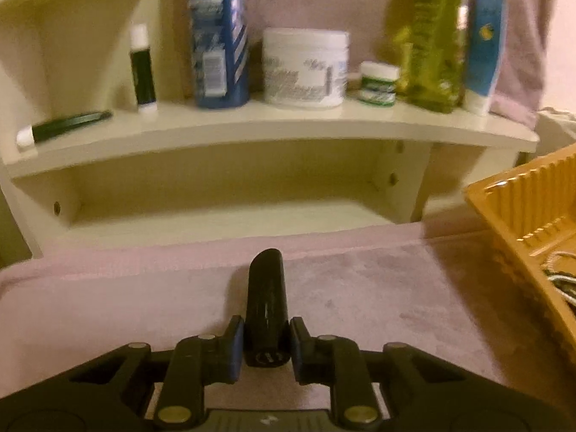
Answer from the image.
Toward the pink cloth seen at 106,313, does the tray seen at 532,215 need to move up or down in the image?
down
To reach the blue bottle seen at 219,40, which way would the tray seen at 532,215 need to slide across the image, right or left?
left
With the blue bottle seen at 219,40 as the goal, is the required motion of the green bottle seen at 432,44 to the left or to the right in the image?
left
